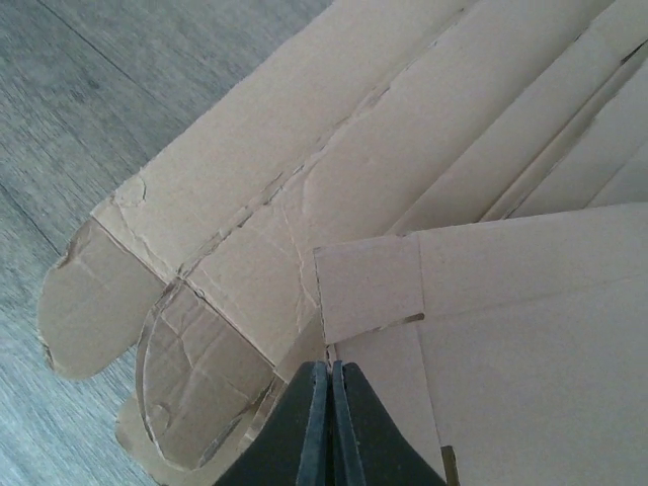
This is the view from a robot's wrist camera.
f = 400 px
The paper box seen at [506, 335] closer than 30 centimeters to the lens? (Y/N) Y
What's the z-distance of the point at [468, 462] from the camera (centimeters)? I'd estimate 14.0 centimeters.
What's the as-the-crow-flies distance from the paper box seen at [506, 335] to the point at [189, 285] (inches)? Straight line: 5.0 inches.
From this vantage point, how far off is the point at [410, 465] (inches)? 2.1 inches.
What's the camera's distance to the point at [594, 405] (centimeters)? About 15.9 centimeters from the camera.
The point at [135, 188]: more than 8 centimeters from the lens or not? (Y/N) Y
